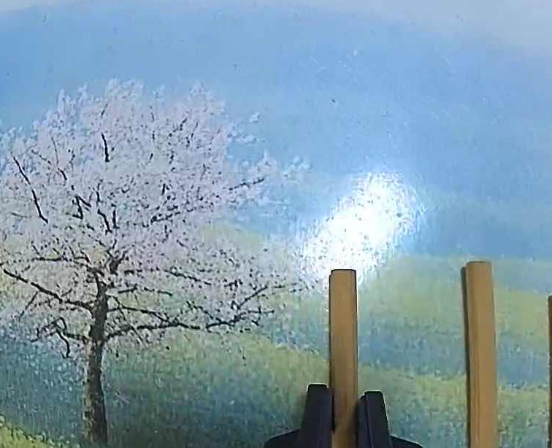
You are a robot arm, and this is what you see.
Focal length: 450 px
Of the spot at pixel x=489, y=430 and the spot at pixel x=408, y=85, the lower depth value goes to the spot at pixel x=489, y=430.
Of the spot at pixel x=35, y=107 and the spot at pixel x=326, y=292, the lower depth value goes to the spot at pixel x=326, y=292.
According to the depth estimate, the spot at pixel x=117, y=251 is 136 mm from the camera.
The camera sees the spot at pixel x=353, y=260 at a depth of 131 mm.
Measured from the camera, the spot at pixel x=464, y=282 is 127 mm away.
